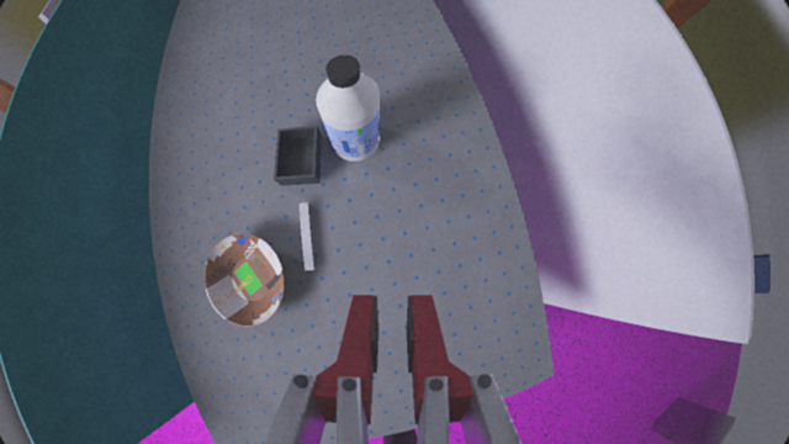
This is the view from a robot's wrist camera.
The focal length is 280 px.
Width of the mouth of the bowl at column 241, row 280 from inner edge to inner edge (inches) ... 4.6
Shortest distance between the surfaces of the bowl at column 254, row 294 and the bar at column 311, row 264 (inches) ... 1.2
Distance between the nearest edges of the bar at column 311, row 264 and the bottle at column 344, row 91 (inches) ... 3.0
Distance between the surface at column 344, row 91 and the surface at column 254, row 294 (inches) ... 10.8
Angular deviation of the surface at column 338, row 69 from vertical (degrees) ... 90
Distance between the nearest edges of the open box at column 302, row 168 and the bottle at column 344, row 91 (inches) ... 0.6
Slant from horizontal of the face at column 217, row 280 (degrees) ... 43
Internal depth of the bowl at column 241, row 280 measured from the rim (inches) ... 1.1
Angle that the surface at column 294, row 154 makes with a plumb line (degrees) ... 90
